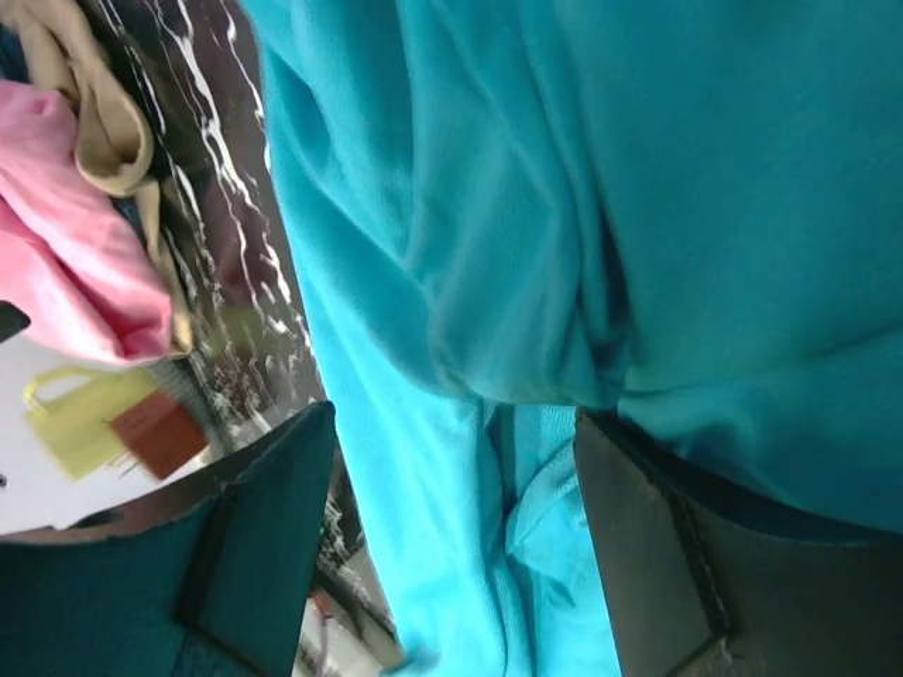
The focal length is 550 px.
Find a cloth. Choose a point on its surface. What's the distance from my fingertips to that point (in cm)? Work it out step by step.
Where the fingertips would meet: at (450, 416), depth ~ 14.9 cm
Cloth: at (64, 57), depth ~ 26.3 cm
Forward = object depth - fingertip depth = 26.3 - 14.9 = 11.4 cm
Right of the fingertips ~ -18.8 cm
Down from the fingertips ~ -15.8 cm
Distance = sqrt(forward**2 + right**2 + down**2) = sqrt(11.4**2 + (-18.8)**2 + (-15.8)**2) = 27.1 cm
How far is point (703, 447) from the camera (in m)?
0.11
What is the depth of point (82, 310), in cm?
31.3
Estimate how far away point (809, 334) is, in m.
0.09
